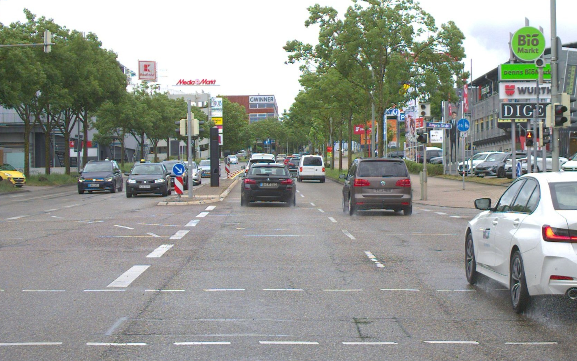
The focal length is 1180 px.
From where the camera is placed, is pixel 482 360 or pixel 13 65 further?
pixel 13 65

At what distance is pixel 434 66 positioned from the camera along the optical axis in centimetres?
5885

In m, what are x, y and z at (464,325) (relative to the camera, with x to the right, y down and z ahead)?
(1.61, 1.32, 10.82)

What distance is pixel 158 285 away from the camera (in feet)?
46.1

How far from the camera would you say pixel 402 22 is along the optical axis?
199 ft

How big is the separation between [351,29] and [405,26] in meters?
3.37

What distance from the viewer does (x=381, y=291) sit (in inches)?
537

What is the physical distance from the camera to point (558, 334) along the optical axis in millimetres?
10820

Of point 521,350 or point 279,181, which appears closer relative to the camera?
point 521,350

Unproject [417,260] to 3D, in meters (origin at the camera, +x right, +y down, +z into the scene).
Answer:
(1.97, 1.21, 18.01)

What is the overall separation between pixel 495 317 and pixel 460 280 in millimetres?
3384

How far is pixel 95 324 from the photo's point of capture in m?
10.6

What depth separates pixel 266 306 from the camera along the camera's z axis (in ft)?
39.4

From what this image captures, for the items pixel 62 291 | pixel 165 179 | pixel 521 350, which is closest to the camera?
pixel 521 350

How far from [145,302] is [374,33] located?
156ft

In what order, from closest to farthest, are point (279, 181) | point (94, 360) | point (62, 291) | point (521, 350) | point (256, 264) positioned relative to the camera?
point (94, 360)
point (521, 350)
point (62, 291)
point (256, 264)
point (279, 181)

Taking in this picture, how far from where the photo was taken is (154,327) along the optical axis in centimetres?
1061

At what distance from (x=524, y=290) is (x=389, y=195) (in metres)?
19.4

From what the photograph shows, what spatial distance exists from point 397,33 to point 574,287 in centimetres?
4632

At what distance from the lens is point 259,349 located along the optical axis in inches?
369

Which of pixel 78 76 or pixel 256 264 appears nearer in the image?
pixel 256 264

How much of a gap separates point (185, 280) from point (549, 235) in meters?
5.08

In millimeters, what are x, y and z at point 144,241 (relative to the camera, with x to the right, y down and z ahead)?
(-2599, 1099, 21271)
